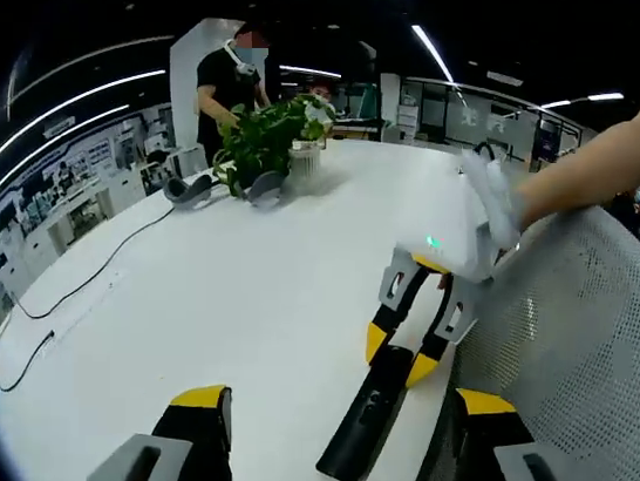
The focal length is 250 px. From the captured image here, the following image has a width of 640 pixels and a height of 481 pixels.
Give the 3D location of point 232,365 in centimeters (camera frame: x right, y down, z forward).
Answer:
(-10.0, 13.3, 23.6)

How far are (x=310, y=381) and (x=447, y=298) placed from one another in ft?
0.505

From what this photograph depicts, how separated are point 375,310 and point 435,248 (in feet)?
0.628

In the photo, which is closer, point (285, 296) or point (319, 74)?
point (285, 296)

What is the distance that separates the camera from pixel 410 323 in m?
0.272

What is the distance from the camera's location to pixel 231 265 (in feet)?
1.308

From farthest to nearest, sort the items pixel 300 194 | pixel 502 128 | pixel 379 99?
pixel 502 128 → pixel 379 99 → pixel 300 194

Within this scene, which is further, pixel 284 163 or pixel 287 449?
pixel 284 163

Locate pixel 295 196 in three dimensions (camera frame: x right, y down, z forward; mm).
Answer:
(-64, -116, 648)

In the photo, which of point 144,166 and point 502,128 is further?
point 502,128

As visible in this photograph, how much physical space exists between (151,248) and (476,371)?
2.089 ft

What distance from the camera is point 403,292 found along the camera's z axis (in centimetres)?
20.0

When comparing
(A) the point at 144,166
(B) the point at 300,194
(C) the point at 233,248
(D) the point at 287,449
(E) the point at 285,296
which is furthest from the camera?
(A) the point at 144,166

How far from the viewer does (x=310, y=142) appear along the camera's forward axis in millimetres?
595

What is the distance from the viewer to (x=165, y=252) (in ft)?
1.499

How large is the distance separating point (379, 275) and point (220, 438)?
0.317m

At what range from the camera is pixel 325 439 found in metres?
0.164

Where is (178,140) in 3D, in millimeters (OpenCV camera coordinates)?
(-2030, -1478, 2923)

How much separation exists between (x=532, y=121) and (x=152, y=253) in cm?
684.9

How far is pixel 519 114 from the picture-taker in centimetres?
384.6

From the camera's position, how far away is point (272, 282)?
35.7cm

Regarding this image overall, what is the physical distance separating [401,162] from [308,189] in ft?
1.752

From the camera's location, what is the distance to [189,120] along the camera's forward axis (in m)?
2.651
